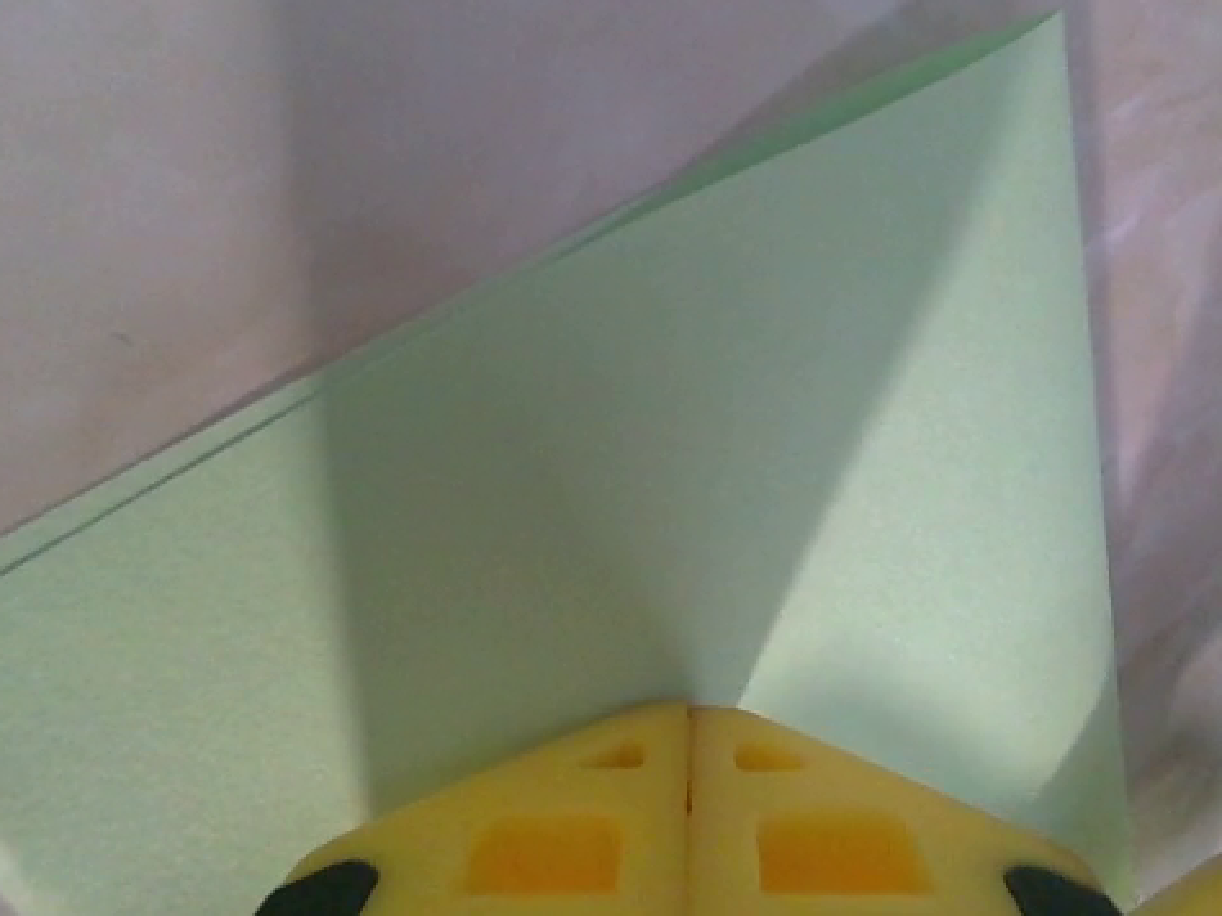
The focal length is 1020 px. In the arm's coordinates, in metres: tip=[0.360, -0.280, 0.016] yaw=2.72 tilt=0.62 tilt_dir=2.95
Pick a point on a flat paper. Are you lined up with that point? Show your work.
Flat paper: pixel (724, 433)
Spot straight below the gripper: (687, 757)
Gap right in the image ≈ 0.002 m
Gap up in the image ≈ 0.033 m
Image right, in the arm's axes = (cos(yaw), sin(yaw)) = (cos(2.72), sin(2.72)) = (-0.912, 0.409)
Image up, in the arm's axes = (-sin(yaw), cos(yaw)) = (-0.409, -0.912)
Move = gap right × image right + gap up × image up = 0.002 × (-0.912, 0.409) + 0.033 × (-0.409, -0.912) = (-0.015, -0.029) m
Target = tip + move = (0.360, -0.280) + (-0.015, -0.029) = (0.345, -0.309) m
Distance to move = √((-0.015)² + (-0.029)²) = 0.033 m
Lined up (within 0.02 m)? 0.033 ≥ 0.02, so no
